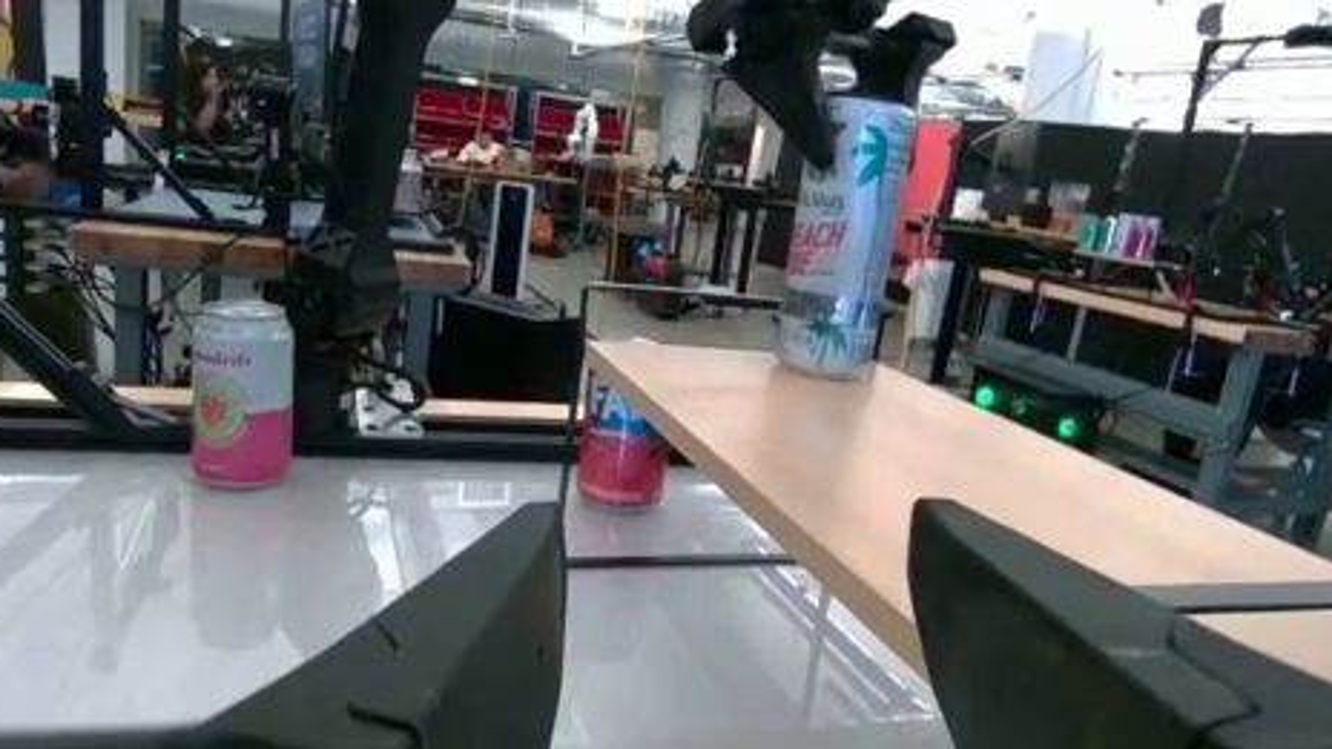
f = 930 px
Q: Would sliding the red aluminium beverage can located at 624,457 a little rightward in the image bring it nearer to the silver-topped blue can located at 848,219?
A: yes
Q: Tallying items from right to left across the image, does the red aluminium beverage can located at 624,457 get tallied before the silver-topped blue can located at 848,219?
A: no
